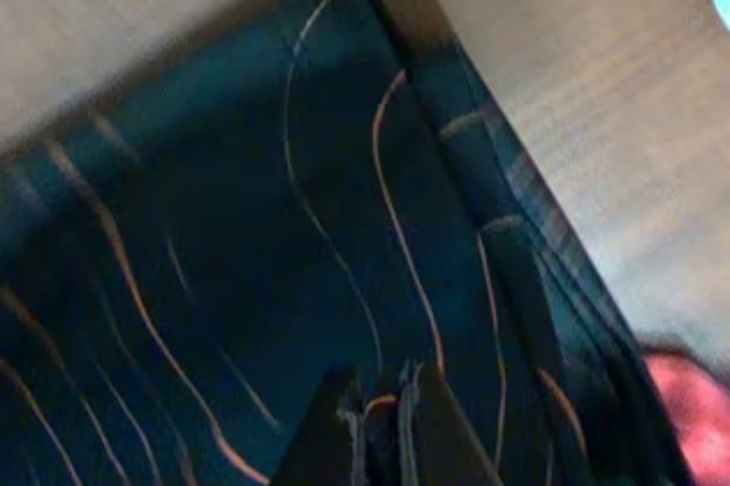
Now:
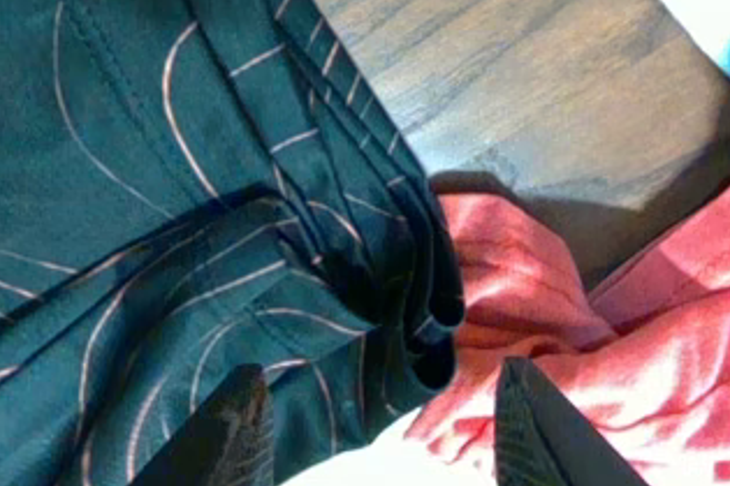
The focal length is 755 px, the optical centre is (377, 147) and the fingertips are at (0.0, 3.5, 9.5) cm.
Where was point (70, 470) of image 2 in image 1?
out of view
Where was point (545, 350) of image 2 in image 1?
out of view
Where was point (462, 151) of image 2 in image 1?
[651, 313]
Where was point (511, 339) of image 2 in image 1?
out of view
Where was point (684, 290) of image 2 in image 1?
out of view
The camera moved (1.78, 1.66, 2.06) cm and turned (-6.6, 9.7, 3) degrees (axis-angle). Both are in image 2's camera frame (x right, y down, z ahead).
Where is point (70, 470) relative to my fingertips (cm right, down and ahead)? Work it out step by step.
In image 1: out of view, so can't triangulate
Depth ≈ 18.9 cm
Right of the camera ≈ -7.8 cm
Down from the camera ≈ 8.2 cm
From the fingertips = (right, down, depth) - fingertips = (-7.8, 8.2, 18.9) - (0.0, 3.5, 9.5) = (-7.8, 4.7, 9.4) cm
Would the fingertips close on that exact spot? no
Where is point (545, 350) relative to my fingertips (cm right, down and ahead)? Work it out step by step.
In image 1: out of view, so can't triangulate
Depth ≈ 18.7 cm
Right of the camera = (x - centre x) · depth / focal length = (545 - 377) · 18.7 / 755 = 4.2 cm
Down from the camera = (y - centre y) · depth / focal length = (350 - 147) · 18.7 / 755 = 5.0 cm
From the fingertips = (right, down, depth) - fingertips = (4.2, 5.0, 18.7) - (0.0, 3.5, 9.5) = (4.2, 1.5, 9.2) cm
Would the fingertips close on that exact spot? no
